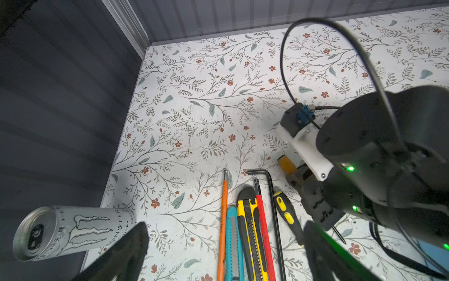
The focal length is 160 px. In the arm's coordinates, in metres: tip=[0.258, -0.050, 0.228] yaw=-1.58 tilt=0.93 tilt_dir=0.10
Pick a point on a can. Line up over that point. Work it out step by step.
Can: pixel (58, 230)
Where the gripper would land: (240, 226)
Offset right in the image ≈ -0.211 m
Offset up in the image ≈ -0.002 m
Image right, in the arm's axes = (cos(yaw), sin(yaw)) = (cos(-1.58), sin(-1.58)) = (-0.009, -1.000)
Image up, in the arm's axes = (-sin(yaw), cos(yaw)) = (1.000, -0.009)
Move = offset right × image right + offset up × image up = -0.211 × (-0.009, -1.000) + (-0.002) × (1.000, -0.009) = (0.000, 0.211) m
Goal = tip + move = (0.258, -0.050) + (0.000, 0.211) = (0.258, 0.161) m
Length of the move = √(0.000² + 0.211²) = 0.211 m
Lined up already (within 0.02 m)? 0.211 ≥ 0.02, so no
